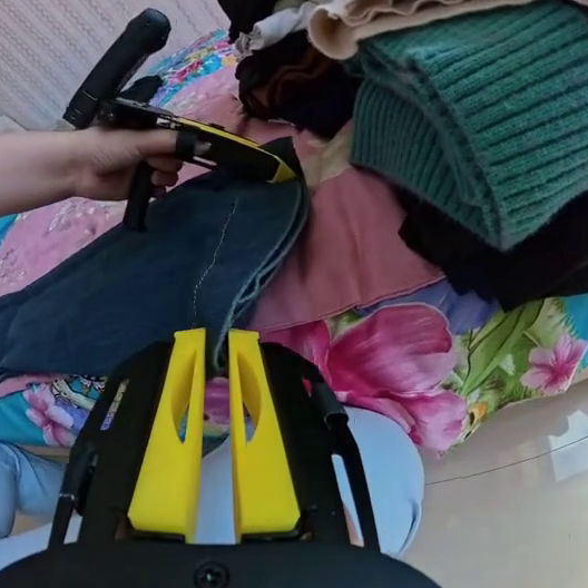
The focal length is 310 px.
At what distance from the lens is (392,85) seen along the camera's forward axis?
0.662 ft

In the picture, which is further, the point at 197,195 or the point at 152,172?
the point at 197,195

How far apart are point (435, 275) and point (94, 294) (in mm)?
392

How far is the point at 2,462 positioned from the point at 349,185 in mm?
812

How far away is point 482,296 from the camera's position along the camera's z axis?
0.224 metres

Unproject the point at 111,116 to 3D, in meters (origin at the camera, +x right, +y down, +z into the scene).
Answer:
(-0.147, -0.162, 0.218)

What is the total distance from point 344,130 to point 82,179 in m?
0.295

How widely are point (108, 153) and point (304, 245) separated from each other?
0.197m

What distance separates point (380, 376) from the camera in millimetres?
252

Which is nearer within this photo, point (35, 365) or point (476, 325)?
point (476, 325)

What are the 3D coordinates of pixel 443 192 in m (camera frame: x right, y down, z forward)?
(0.107, -0.071, 0.206)

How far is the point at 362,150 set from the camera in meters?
0.292

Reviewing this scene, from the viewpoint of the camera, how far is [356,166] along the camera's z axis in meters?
0.311

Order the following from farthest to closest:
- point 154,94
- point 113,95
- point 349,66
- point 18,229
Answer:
point 154,94, point 18,229, point 349,66, point 113,95

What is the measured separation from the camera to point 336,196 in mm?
304

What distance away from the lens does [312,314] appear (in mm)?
265

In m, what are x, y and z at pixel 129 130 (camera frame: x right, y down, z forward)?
(-0.137, -0.151, 0.233)

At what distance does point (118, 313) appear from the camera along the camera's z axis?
1.068 feet

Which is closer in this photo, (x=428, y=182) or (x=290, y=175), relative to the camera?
(x=428, y=182)

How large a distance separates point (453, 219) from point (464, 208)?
0.019 metres

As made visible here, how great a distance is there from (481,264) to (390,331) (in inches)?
3.45

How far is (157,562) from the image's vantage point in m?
0.036

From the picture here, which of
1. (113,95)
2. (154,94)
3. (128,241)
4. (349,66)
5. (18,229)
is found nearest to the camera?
(113,95)
